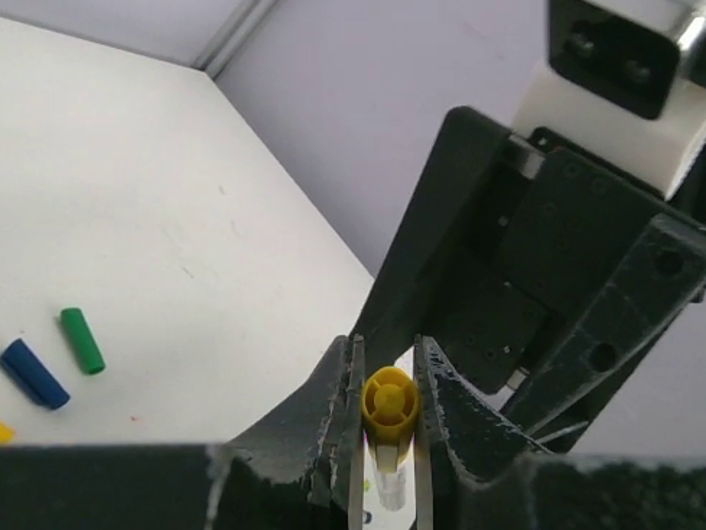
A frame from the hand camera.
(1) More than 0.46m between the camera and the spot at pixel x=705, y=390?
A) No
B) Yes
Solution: B) Yes
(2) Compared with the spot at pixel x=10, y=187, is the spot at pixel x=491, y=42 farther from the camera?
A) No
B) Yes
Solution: B) Yes
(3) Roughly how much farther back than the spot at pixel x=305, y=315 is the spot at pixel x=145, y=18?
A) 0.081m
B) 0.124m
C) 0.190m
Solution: B) 0.124m
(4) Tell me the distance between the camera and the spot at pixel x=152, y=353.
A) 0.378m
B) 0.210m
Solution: A) 0.378m
